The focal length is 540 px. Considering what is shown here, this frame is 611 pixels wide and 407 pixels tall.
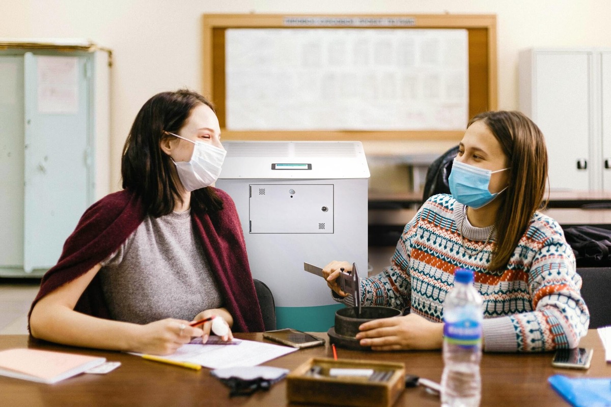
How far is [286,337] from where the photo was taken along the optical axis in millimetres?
1174

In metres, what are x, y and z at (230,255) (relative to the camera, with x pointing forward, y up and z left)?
(1.53, -0.15, 0.21)

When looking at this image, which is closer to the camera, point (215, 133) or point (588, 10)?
point (215, 133)

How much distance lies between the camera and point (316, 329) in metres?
1.81

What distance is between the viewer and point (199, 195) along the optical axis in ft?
5.04

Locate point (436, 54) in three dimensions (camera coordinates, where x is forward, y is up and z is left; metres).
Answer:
(4.50, 1.23, -1.08)

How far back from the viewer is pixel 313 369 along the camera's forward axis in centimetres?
88

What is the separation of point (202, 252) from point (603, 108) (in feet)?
13.0

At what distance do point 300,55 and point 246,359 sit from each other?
376 cm

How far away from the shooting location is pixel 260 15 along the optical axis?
4426 mm

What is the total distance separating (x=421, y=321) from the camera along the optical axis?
3.58 feet

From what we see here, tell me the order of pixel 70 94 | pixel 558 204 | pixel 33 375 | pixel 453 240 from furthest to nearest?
pixel 70 94 → pixel 558 204 → pixel 453 240 → pixel 33 375

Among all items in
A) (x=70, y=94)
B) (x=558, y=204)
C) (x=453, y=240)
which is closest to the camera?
(x=453, y=240)

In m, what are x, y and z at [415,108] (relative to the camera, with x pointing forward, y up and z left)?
(4.52, 0.79, -0.91)

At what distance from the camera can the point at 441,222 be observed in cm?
141

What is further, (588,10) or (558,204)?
(588,10)

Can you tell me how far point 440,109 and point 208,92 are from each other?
192 centimetres

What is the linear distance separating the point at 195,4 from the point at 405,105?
1.92 meters

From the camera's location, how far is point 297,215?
70.7 inches

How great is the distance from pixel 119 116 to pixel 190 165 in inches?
132

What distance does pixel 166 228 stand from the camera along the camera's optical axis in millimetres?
1393

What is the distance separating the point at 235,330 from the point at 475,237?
0.66m
